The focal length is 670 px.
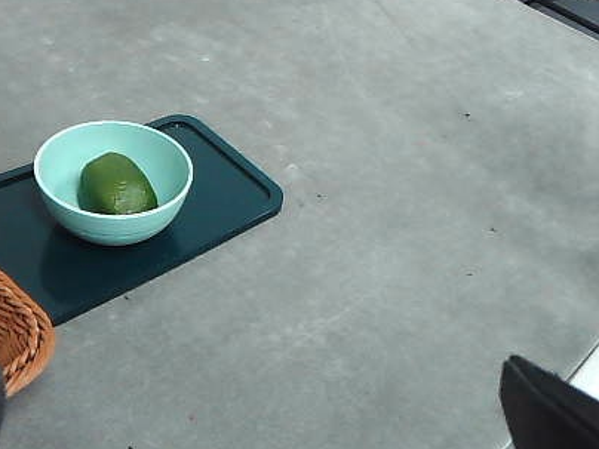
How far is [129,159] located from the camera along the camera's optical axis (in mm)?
556

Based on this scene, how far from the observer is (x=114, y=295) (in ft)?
1.649

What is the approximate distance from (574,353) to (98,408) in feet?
1.217

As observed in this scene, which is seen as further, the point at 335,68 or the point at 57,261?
the point at 335,68

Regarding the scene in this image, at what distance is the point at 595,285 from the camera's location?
0.622m

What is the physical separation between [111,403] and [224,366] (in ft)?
0.269

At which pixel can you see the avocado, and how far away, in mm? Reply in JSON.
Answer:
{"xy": [119, 185], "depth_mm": 526}

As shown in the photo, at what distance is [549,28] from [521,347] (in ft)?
2.114

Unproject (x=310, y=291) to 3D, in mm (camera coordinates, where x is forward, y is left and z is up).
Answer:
(547, -9, -54)

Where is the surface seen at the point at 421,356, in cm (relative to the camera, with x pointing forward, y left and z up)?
(52.2, -9.3, -10.1)

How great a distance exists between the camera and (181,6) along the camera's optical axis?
2.833 feet

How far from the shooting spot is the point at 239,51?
0.810 metres

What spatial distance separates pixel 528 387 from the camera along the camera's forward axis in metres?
0.112

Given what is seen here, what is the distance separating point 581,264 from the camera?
0.640 m

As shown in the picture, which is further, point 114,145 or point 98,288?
point 114,145

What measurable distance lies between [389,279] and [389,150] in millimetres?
188

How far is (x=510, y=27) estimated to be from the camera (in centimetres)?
100.5

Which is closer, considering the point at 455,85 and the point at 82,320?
the point at 82,320
